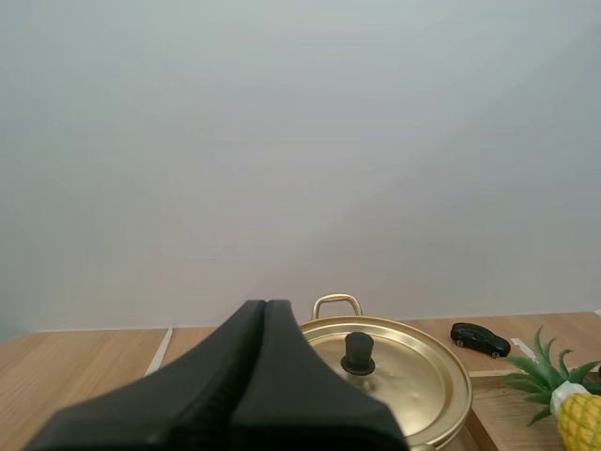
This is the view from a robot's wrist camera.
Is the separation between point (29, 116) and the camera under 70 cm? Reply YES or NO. YES.
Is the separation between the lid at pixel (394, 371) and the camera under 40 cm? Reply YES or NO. YES.
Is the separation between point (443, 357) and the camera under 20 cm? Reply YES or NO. NO.
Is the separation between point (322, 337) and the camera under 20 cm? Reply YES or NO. NO.
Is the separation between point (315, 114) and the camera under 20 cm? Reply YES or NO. NO.
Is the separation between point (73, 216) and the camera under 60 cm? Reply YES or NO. YES.
